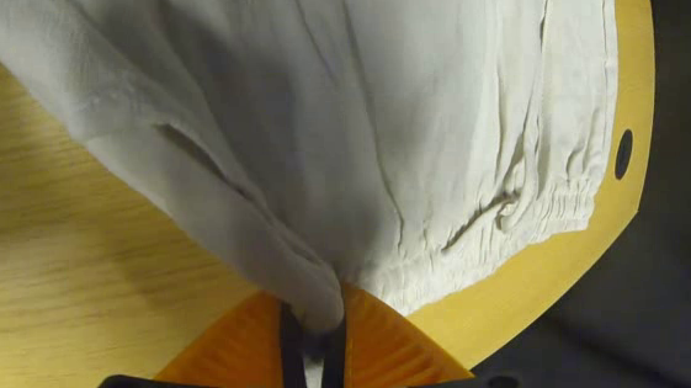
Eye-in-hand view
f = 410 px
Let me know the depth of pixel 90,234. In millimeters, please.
Maybe 105 millimeters.

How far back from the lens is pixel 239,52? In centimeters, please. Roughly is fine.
Maybe 11 centimeters.

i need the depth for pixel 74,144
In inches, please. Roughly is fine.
4 inches, roughly.

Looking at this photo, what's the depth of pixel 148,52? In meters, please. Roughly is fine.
Around 0.09 meters.

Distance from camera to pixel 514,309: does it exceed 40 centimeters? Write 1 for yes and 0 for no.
0

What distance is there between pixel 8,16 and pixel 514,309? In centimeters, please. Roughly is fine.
approx 36 centimeters

